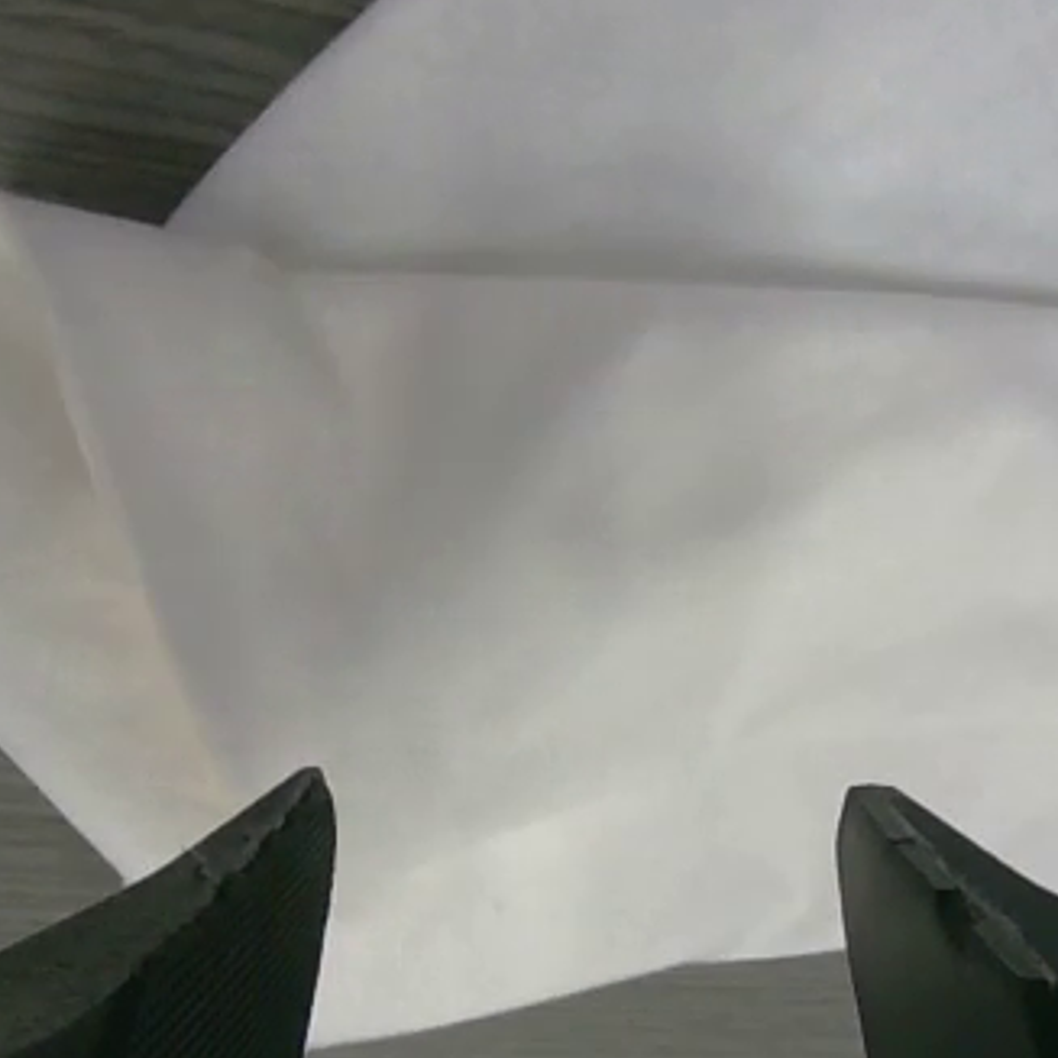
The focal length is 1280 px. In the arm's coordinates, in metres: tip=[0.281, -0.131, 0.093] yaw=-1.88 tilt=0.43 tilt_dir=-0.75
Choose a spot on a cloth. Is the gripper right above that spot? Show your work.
Cloth: at (668, 409)
Where the gripper would land: (515, 555)
Offset right in the image: about 0.025 m
Offset up in the image: about 0.023 m
Image right, in the arm's axes = (cos(yaw), sin(yaw)) = (cos(-1.88), sin(-1.88)) = (-0.304, -0.953)
Image up, in the arm's axes = (-sin(yaw), cos(yaw)) = (0.953, -0.304)
Move = offset right * image right + offset up * image up = 0.025 * (-0.304, -0.953) + 0.023 * (0.953, -0.304) = (0.014, -0.031) m
New position = tip + move = (0.281, -0.131) + (0.014, -0.031) = (0.295, -0.162) m
Length of the move = sqrt(0.014^2 + (-0.031)^2) = 0.034 m
Lined up (within 0.02 m)? 0.034 >= 0.02, so no
